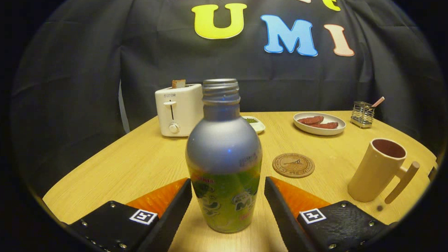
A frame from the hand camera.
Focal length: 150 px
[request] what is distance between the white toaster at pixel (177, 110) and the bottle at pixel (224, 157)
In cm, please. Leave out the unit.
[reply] 34.6
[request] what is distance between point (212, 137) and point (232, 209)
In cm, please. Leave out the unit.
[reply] 8.1
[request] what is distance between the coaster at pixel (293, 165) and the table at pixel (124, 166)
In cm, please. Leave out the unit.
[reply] 37.7
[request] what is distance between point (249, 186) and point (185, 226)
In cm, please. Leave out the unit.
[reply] 13.2
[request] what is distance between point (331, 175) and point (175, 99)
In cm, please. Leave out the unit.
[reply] 42.7
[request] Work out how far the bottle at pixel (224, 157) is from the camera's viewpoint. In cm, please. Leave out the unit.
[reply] 9.7
